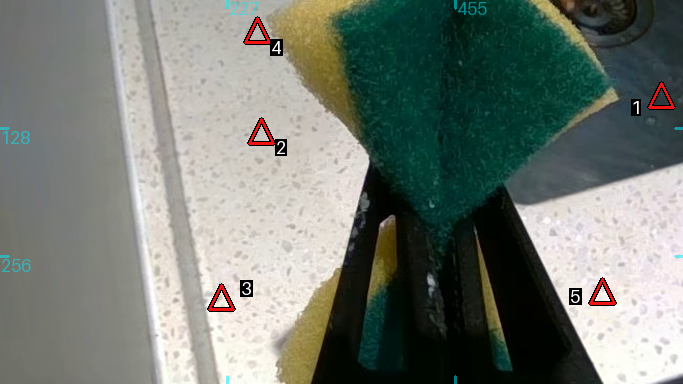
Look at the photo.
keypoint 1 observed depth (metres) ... 0.635
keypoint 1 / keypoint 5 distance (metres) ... 0.396
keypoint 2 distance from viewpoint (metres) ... 0.370
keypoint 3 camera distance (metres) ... 0.326
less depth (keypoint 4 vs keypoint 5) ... keypoint 5
